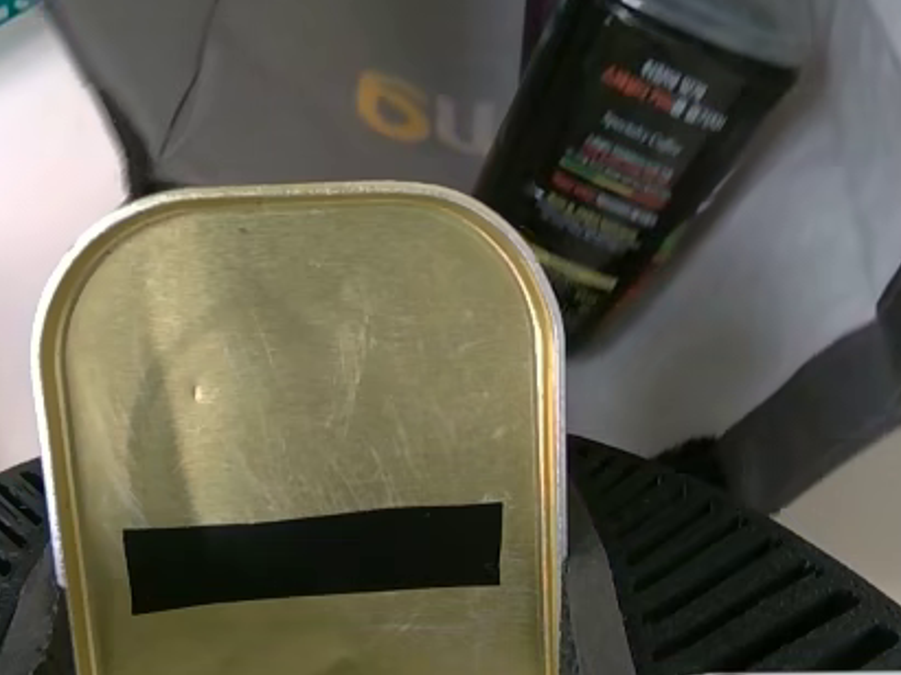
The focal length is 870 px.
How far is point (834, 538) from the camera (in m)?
0.270
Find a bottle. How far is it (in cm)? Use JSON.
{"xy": [709, 7], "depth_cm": 20.9}
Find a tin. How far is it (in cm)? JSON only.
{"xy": [299, 382], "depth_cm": 9.2}
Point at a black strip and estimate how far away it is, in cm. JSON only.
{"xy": [430, 546], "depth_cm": 9.5}
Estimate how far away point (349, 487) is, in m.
0.094
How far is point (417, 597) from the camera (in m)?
0.095
